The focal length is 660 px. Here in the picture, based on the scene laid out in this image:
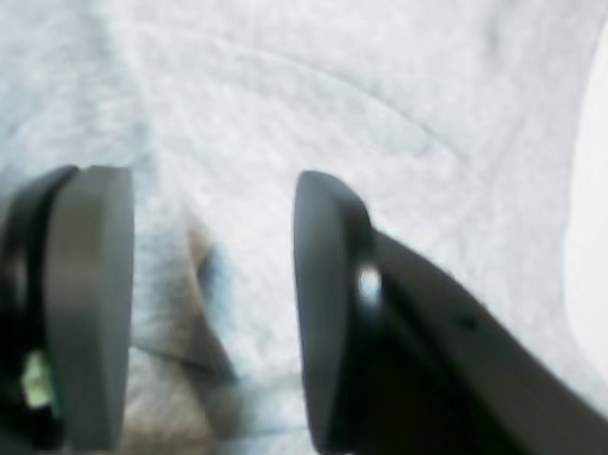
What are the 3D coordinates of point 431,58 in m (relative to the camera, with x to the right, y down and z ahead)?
(0.033, -0.045, 0.186)

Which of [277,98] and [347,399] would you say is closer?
[347,399]

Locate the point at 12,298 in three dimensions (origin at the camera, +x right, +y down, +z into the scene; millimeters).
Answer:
(-38, 9, 82)

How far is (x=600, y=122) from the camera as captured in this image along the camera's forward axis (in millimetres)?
213

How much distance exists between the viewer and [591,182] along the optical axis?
21.3cm

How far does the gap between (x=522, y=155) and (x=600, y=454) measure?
0.145m

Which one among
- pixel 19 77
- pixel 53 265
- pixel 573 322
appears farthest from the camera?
pixel 573 322

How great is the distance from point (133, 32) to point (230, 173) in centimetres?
4.1

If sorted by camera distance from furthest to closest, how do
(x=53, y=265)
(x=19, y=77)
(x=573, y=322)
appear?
(x=573, y=322) > (x=19, y=77) > (x=53, y=265)

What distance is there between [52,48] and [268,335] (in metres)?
0.088

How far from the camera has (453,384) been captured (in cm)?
7.3

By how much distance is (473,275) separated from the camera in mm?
195

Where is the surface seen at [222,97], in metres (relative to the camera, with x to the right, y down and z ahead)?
(-0.021, -0.033, 0.167)

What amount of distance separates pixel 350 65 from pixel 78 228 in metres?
0.108

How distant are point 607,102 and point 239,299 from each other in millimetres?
128

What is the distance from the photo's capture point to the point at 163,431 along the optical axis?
0.143m

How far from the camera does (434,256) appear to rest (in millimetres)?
187

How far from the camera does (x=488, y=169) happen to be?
0.634 feet

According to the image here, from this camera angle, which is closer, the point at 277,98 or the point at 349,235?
the point at 349,235

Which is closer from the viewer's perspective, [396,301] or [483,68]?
[396,301]

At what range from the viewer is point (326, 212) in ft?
0.329

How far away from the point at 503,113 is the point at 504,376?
132 mm

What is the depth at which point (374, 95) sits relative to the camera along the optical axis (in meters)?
0.180
